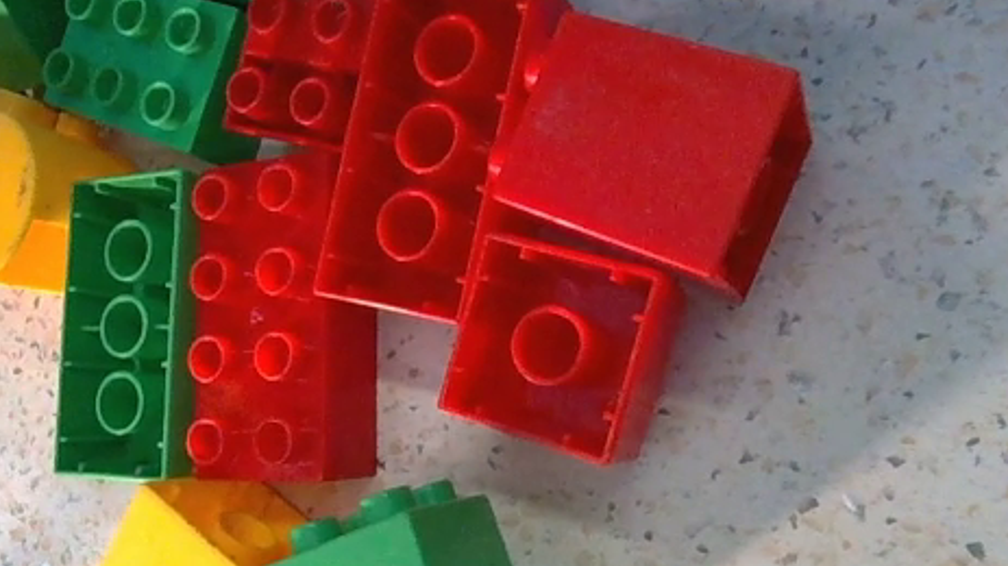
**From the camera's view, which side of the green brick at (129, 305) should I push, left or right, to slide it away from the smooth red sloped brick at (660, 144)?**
right

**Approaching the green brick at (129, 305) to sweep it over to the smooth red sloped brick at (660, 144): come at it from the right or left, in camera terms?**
left

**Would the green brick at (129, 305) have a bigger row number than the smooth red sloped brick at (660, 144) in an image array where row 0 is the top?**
yes

